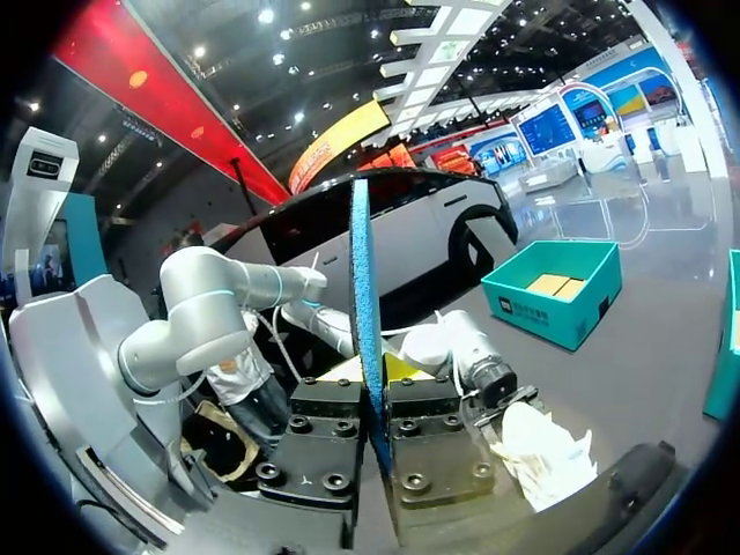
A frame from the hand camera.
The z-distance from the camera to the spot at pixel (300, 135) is 6.33 metres.
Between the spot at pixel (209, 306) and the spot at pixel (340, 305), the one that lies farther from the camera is the spot at pixel (340, 305).
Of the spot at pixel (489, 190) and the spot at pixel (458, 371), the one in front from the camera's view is the spot at pixel (458, 371).
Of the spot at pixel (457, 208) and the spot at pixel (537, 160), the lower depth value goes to the spot at pixel (457, 208).
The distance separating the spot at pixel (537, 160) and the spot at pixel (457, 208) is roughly 5.43 metres.
